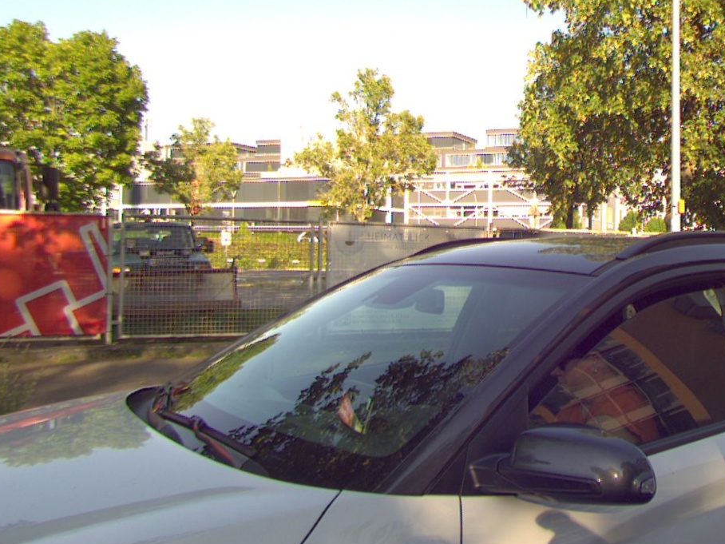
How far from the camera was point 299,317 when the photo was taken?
266 cm

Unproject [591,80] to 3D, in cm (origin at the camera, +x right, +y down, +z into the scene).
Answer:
(470, -377, 1556)

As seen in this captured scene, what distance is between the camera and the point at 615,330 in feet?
11.7

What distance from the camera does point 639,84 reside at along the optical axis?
15.5 meters

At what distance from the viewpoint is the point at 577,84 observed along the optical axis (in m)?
15.4

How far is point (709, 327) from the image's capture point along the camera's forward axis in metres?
3.31

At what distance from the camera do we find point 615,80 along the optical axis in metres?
15.5

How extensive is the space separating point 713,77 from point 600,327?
1342 centimetres

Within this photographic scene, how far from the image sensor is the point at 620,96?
1821 centimetres

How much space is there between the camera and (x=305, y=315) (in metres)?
2.70

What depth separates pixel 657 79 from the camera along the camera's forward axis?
16.0 metres

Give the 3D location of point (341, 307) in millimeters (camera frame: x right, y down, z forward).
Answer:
(-53, 104, 2522)

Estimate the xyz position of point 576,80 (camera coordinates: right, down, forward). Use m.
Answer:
(4.55, -3.91, 16.21)
